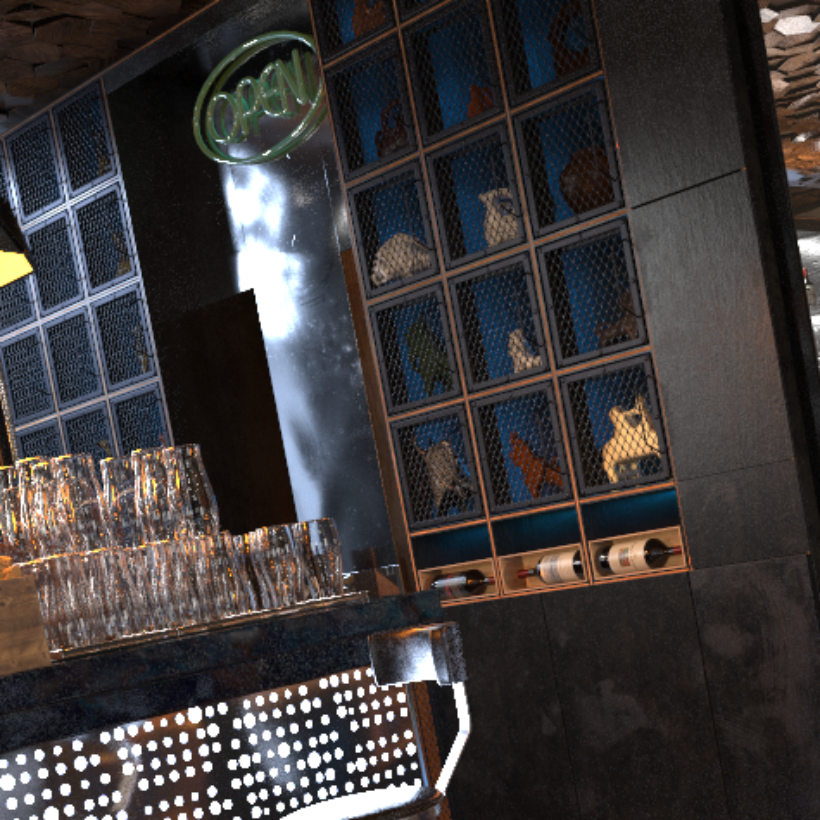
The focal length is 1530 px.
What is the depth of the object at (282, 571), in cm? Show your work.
Opposite edges: (274, 525), (283, 608)
Real size ≈ 19.9 cm
Apparent size = √((283 - 274)² + (608 - 525)²) = 83 px
Depth = focal length × real size / apparent size = 1530 × 19.9 / 83 = 366.8 cm
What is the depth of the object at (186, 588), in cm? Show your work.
Opposite edges: (174, 540), (188, 627)
Real size ≈ 19.6 cm
Apparent size = √((188 - 174)² + (627 - 540)²) = 88 px
Depth = focal length × real size / apparent size = 1530 × 19.6 / 88 = 340.8 cm
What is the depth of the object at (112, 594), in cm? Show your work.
Opposite edges: (112, 548), (112, 640)
Real size ≈ 19.6 cm
Apparent size = 640 - 548 = 92 px
Depth = focal length × real size / apparent size = 1530 × 19.6 / 92 = 326.0 cm
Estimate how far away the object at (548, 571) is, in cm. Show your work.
Opposite edges: (501, 577), (584, 563)
Real size ≈ 29.4 cm
Apparent size = √((584 - 501)² + (577 - 563)²) = 84 px
Depth = focal length × real size / apparent size = 1530 × 29.4 / 84 = 535.5 cm
